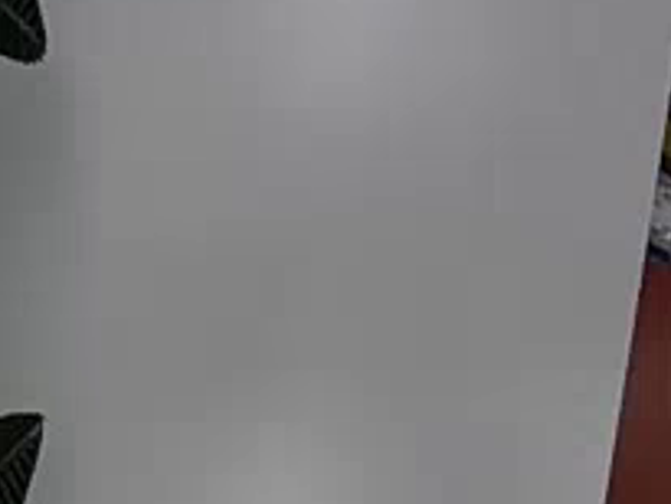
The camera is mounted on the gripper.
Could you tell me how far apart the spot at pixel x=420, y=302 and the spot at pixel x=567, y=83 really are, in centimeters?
Around 14.8 centimeters, point to point.
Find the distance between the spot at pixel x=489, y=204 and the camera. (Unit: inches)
I'd estimate 14.0 inches.
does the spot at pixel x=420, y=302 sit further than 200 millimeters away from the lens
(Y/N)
Y
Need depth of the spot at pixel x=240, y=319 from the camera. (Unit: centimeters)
Its depth is about 27.7 centimeters.
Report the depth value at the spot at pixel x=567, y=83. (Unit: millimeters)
379 millimeters or so.
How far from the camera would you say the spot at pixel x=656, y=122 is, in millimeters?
The depth is 438 millimeters.
